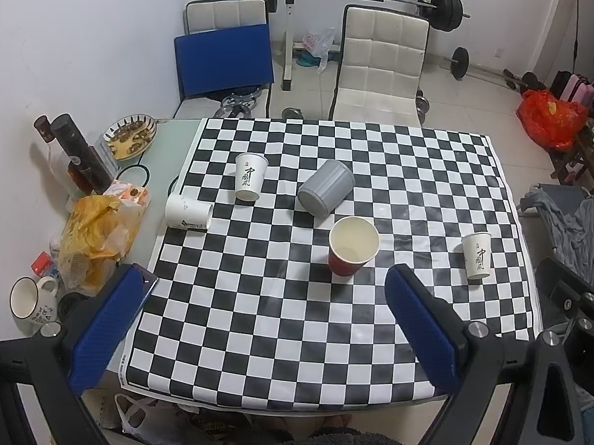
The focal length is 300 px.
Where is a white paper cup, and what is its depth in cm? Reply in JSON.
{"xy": [250, 165], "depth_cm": 64.2}
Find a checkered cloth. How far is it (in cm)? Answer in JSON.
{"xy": [248, 322], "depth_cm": 50.2}
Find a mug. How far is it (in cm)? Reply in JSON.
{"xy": [33, 300], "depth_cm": 44.9}
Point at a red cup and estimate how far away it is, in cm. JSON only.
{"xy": [353, 238], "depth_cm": 48.7}
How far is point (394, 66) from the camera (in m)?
1.231
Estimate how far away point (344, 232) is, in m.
0.490
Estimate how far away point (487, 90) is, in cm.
207.6
